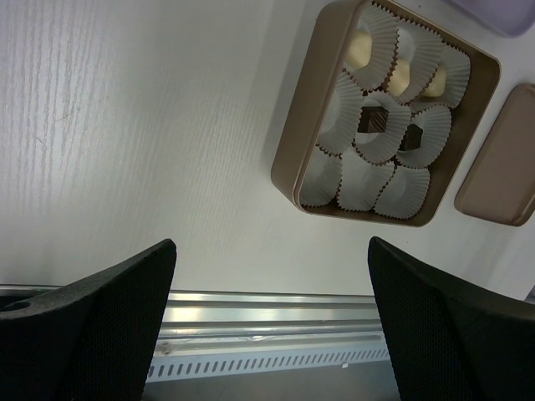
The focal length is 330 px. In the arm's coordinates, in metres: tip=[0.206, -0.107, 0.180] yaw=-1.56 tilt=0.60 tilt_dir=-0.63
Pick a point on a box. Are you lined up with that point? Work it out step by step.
Box: at (288, 159)
Going straight down, the gripper lands at: (198, 152)
Offset right in the image ≈ 0.077 m
Offset up in the image ≈ -0.008 m
Image right, in the arm's axes = (cos(yaw), sin(yaw)) = (cos(-1.56), sin(-1.56)) = (0.011, -1.000)
Image up, in the arm's axes = (-sin(yaw), cos(yaw)) = (1.000, 0.011)
Move = offset right * image right + offset up * image up = 0.077 * (0.011, -1.000) + (-0.008) * (1.000, 0.011) = (-0.007, -0.077) m
New position = tip + move = (0.206, -0.107) + (-0.007, -0.077) = (0.199, -0.184) m
Length of the move = sqrt((-0.007)^2 + (-0.077)^2) = 0.077 m
Lined up (within 0.02 m)? 0.077 >= 0.02, so no
